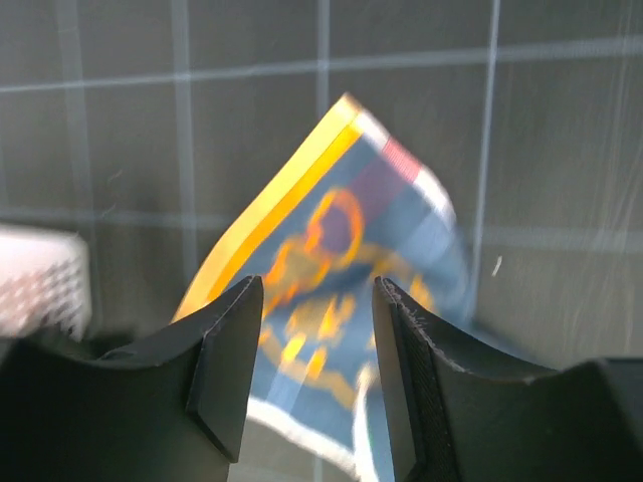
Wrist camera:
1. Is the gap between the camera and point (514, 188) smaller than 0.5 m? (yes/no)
Yes.
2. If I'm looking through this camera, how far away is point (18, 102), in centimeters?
34 cm.
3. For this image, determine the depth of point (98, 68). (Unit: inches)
12 in.
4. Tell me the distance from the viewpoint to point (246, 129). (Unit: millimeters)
282 mm.
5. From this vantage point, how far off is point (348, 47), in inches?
10 in.
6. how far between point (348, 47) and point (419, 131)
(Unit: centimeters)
7 cm.
